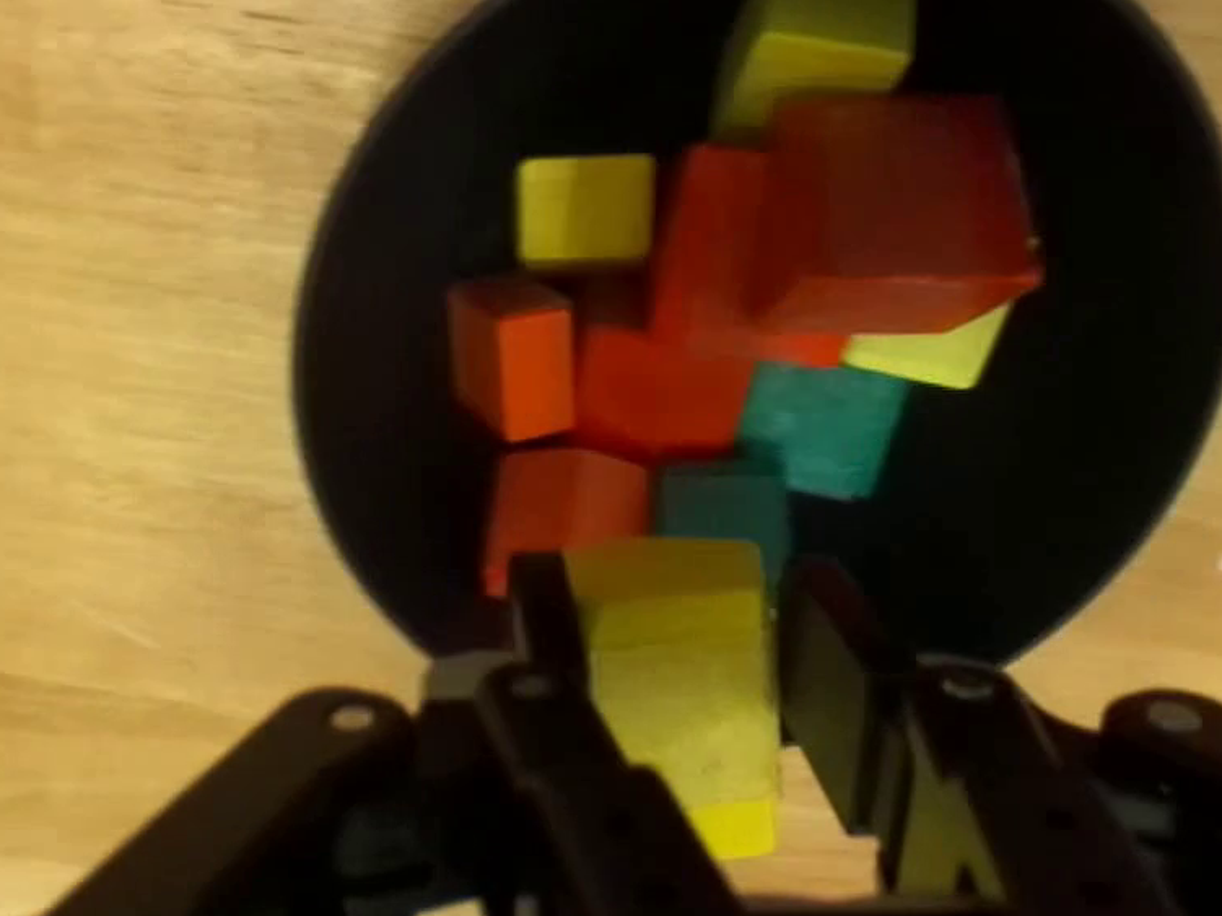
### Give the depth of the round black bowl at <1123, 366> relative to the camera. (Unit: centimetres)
Maybe 23.5cm.

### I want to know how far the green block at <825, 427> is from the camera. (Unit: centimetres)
It's 25.8cm away.

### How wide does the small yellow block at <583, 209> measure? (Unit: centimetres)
It's about 2.7cm across.

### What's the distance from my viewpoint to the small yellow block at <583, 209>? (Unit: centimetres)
It's about 23.6cm away.

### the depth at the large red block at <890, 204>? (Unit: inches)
Close to 8.1in.

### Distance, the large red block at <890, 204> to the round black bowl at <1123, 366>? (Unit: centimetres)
6.8cm

